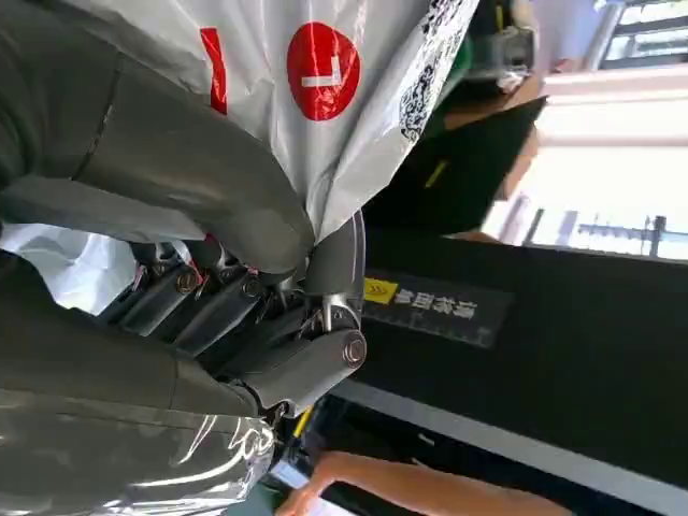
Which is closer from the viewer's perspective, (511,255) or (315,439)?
(511,255)

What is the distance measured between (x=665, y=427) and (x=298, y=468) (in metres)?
0.500

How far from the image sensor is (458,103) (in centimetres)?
93.4

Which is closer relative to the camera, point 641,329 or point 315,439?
point 641,329

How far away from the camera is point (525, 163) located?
0.681 metres

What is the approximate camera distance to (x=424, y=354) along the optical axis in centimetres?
31.8

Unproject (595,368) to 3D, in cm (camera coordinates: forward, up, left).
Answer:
(26.7, -6.2, -14.1)

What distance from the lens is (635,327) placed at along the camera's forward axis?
273mm

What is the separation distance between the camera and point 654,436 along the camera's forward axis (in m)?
0.232

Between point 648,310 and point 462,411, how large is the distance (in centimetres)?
12.3

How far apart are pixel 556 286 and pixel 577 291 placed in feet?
0.045

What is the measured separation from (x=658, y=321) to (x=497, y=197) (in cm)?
34.0

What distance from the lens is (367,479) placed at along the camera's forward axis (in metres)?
0.657

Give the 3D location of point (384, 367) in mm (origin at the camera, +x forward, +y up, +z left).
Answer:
(323, -76, -28)

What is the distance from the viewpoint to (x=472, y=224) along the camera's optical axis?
1.863 ft

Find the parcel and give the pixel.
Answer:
(318,75)

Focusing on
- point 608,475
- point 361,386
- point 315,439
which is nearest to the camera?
point 608,475

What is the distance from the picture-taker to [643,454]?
0.230 meters
